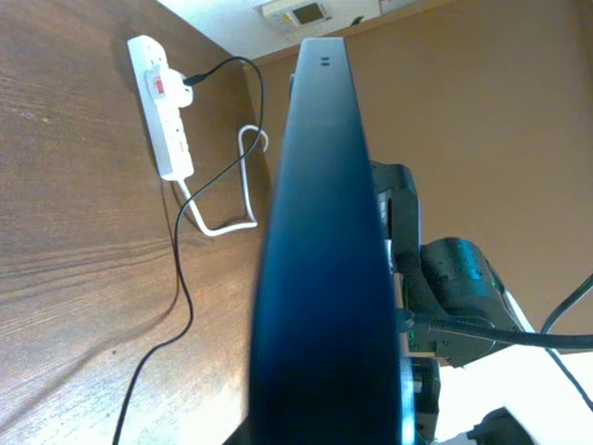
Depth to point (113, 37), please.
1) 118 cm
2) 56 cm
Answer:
2) 56 cm
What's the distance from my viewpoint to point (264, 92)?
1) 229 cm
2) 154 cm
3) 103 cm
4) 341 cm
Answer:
3) 103 cm
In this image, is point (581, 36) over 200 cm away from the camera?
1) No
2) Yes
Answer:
1) No
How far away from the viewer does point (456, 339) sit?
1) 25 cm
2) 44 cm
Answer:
1) 25 cm
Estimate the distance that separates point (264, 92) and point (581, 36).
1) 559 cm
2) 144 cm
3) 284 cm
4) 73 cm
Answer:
4) 73 cm
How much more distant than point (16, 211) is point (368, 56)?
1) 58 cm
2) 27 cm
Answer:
1) 58 cm
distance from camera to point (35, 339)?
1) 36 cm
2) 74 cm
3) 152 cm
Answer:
1) 36 cm
